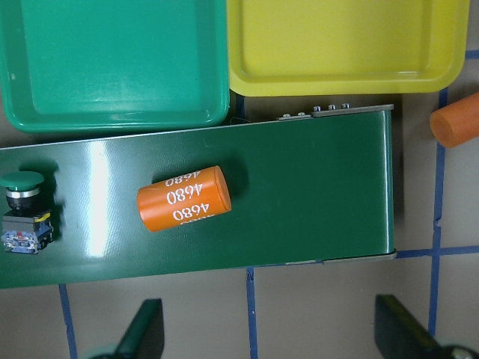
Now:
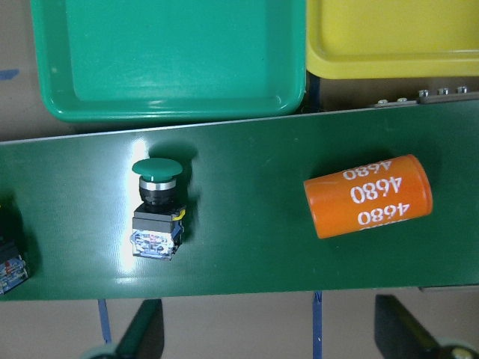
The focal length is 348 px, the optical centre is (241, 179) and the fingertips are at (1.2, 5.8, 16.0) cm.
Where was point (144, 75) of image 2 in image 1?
[95, 92]
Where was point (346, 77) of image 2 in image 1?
[261, 95]
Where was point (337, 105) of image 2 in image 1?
[258, 116]
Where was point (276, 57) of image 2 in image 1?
[206, 78]
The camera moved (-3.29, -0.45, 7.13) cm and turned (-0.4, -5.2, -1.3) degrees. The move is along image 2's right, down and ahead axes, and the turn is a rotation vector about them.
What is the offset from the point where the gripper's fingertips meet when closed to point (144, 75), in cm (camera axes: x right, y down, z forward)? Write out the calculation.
Match in image 1: (95, 92)
Lens distortion: small
Corrected for the turn = (95, 92) rotated by (0.4, 5.2, 1.3) degrees = (133, 89)
Shift in y = 89 − 75 = 14 px
Pixels from centre = 89 − 179 = -90 px
Depth = (focal length × move down − pixels from centre × move ahead) ÷ shift = (348 × (-0.45) − (-90) × 7.13) ÷ 14 = (-156.6 − (-641.7)) ÷ 14 = 485.1 ÷ 14 = 34.6 cm
Right of the camera = (x − centre x) × depth ÷ focal length = (144 − 241) × 34.6 ÷ 348 = -9.6 cm
Down from the camera = (y − centre y) × depth ÷ focal length = (75 − 179) × 34.6 ÷ 348 = -10.3 cm
From the fingertips = (right, down, depth) − fingertips = (-9.6, -10.3, 34.6) − (1.2, 5.8, 16.0) = (-10.8, -16.1, 18.6) cm
Would the fingertips close on that exact spot? no
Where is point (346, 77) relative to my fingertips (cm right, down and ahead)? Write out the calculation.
Match in image 1: (261, 95)
Lens distortion: small
Corrected for the turn = (261, 95) rotated by (0.4, 5.2, 1.3) degrees = (295, 92)
Shift in x = 295 − 346 = -51 px
Pixels from centre = 295 − 241 = 54 px
Depth = (focal length × move right − pixels from centre × move ahead) ÷ shift = (348 × (-3.29) − 54 × 7.13) ÷ (-51) = (-1144.92 − 385.02) ÷ (-51) = -1529.94 ÷ (-51) = 30.0 cm
Right of the camera = (x − centre x) × depth ÷ focal length = (346 − 241) × 30.0 ÷ 348 = 9.1 cm
Down from the camera = (y − centre y) × depth ÷ focal length = (77 − 179) × 30.0 ÷ 348 = -8.8 cm
From the fingertips = (right, down, depth) − fingertips = (9.1, -8.8, 30.0) − (1.2, 5.8, 16.0) = (7.9, -14.6, 14.0) cm
Would the fingertips close on that exact spot? no
